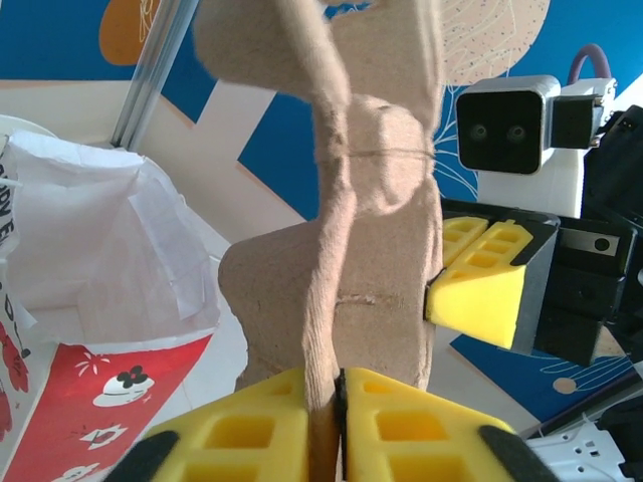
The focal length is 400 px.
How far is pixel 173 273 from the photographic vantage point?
0.36 metres

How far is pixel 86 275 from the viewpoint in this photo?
0.48m

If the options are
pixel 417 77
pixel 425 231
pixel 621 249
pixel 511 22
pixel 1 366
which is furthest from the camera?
pixel 511 22

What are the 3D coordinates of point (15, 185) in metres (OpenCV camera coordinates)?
(-0.221, -0.040, 0.281)

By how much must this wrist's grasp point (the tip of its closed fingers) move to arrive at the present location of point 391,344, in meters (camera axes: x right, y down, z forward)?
(0.025, 0.006, 0.060)

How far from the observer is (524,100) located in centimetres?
17.5

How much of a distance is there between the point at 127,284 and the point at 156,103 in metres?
0.51

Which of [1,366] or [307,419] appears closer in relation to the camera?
[307,419]

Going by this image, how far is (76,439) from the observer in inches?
11.94

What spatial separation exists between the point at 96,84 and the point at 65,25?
0.13 m

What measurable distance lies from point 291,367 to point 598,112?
179 mm

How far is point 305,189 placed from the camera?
746 mm

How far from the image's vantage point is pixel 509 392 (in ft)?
2.43

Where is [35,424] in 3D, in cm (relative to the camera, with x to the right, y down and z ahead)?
(-19.3, 12.4, 26.4)

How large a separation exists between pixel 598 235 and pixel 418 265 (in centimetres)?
10.1

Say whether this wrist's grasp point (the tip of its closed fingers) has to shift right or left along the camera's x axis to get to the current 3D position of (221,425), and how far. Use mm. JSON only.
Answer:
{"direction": "left", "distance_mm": 19}

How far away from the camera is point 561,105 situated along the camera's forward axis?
175 millimetres

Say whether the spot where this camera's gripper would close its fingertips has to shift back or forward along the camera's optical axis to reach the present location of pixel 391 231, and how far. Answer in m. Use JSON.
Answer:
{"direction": "forward", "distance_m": 0.047}

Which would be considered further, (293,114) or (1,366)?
(293,114)

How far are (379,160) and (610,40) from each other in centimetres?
62.3

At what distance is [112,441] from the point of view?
33.9 centimetres

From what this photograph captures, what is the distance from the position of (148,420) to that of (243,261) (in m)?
0.33

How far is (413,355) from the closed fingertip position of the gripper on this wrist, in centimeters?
6.9

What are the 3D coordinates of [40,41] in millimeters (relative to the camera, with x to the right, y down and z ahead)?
(-400, -282, 556)

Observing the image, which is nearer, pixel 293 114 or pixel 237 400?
pixel 237 400

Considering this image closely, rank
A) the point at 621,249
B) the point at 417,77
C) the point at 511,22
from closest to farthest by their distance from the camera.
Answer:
the point at 417,77
the point at 621,249
the point at 511,22

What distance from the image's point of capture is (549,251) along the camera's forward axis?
0.547 ft
